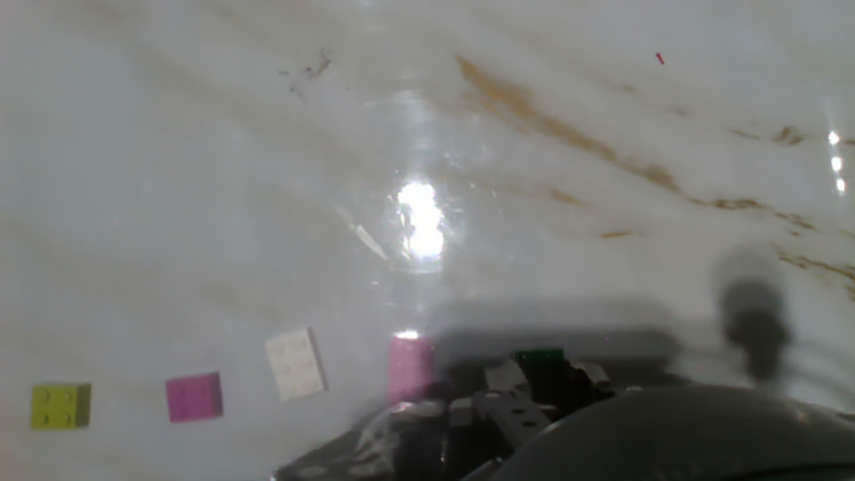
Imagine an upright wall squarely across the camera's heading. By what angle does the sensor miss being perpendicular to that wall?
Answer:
About 3°.
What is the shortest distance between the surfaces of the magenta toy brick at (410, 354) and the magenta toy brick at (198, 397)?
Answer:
About 61 millimetres.
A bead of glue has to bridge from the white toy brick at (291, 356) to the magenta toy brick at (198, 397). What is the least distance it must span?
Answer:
About 21 millimetres.
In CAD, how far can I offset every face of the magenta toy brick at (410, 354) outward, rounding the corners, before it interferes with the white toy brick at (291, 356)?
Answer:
About 23 millimetres.
